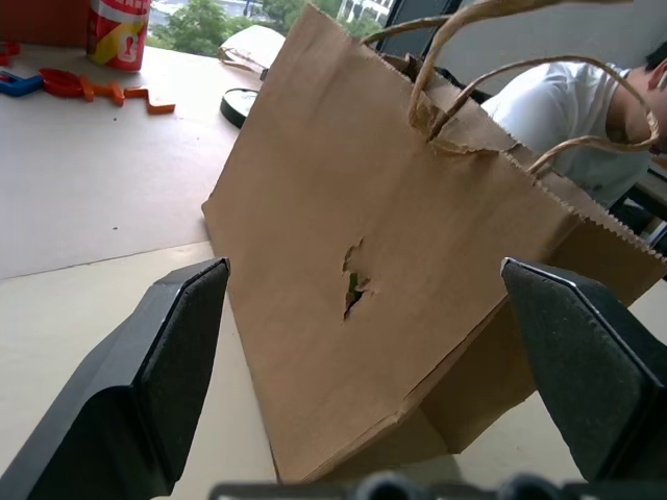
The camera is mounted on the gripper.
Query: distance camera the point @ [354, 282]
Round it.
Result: 17 centimeters
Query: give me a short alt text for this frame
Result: Wrist camera view of a torn brown paper bag on a table between open gripper fingers.
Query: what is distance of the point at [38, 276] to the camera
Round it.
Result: 21 centimeters
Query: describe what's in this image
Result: A brown paper bag with twisted handles and a torn hole sits tilted on a pale table between two dark gripper fingers, with a red and yellow can, colorful plastic pieces and a person in a white shirt behind it.
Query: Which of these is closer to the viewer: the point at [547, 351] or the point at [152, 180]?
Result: the point at [547, 351]
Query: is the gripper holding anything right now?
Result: It doesn't look like it's gripping anything; the fingers are open on either side of the paper bag.
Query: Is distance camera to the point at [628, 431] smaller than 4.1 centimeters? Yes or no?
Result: no
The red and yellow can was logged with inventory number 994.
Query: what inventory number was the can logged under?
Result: The can was logged under inventory number 994.
